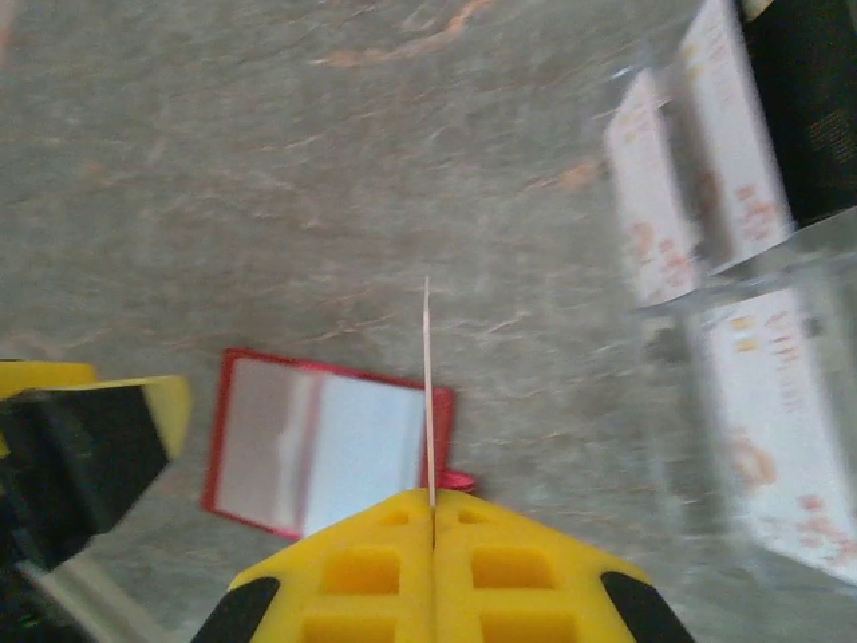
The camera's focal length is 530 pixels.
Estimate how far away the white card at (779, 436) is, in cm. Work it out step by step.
Physical span ≈ 8.5 cm
Endpoints: (746, 301), (812, 566)
Span in pixels = √((812 − 746)² + (566 − 301)²) = 273 px
Distance from the camera = focal length × physical span / span in pixels = 530 × 8.5 / 273 = 16.5 cm
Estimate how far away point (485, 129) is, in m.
0.27
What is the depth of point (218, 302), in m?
0.34
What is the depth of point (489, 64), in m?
0.28
